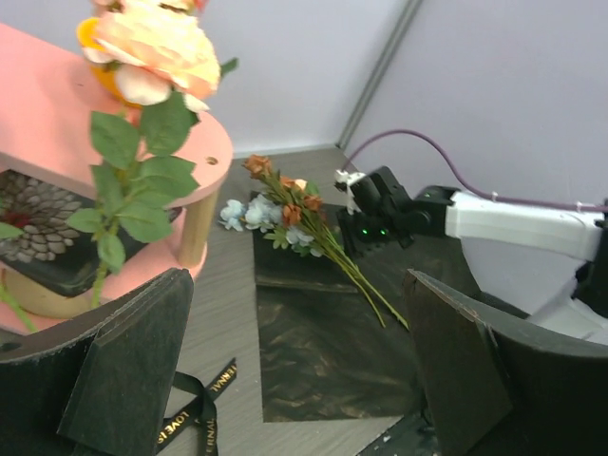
closer one? the spot at pixel (507, 295) / the spot at pixel (2, 193)
spot at pixel (2, 193)
Tell me how far into the scene the spot at pixel (313, 96) sits, measured from the camera. In centimeters, please. Roughly is fine.
101
Give me the depth of the spot at pixel (178, 88). In centimeters, please. Roughly is fine.
22
What is the distance between the camera and the spot at pixel (544, 341), in centimeters? Roughly is fine.
7
Need depth of the spot at pixel (533, 433) from the camera. In centimeters, please. Roughly is fine.
7
